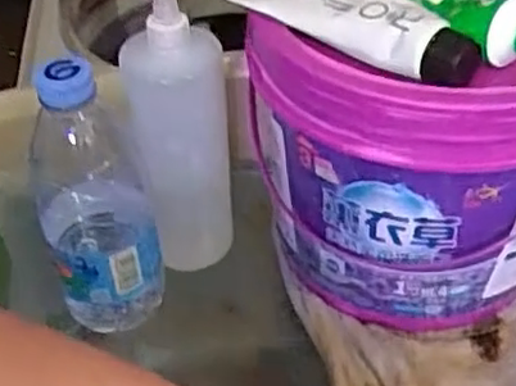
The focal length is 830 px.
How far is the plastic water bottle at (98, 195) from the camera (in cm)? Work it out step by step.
Edges: (44, 63), (133, 329)
Real span ≈ 17.4 cm
Apparent span = √((133 − 44)² + (329 − 63)²) = 280 px
Depth = focal length × real span / apparent span = 830 × 17.4 / 280 = 51.6 cm
